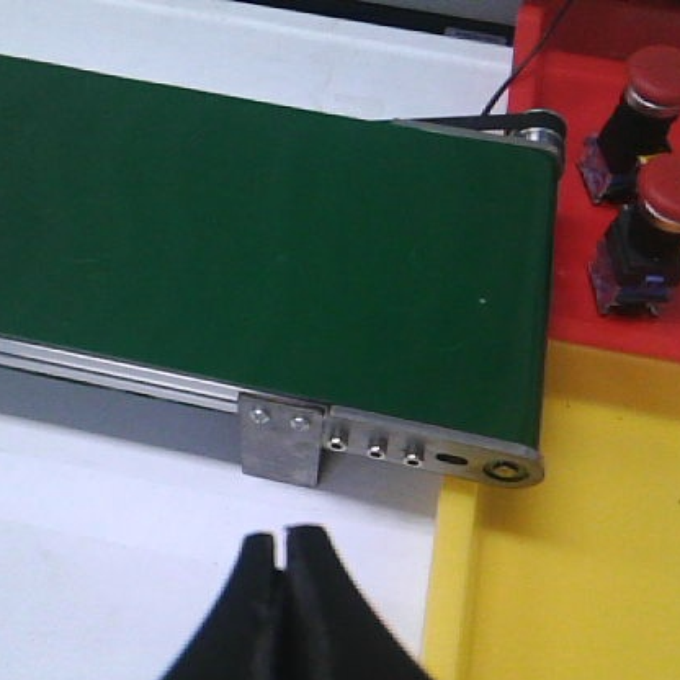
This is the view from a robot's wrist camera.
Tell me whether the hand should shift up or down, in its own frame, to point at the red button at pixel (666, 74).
up

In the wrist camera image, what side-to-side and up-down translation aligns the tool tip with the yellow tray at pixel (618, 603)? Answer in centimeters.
13.3 right; 13.0 down

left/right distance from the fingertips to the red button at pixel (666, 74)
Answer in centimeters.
17.7 right

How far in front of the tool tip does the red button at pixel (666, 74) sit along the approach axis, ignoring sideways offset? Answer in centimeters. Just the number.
31.0

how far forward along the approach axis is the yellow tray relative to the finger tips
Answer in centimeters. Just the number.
17.6

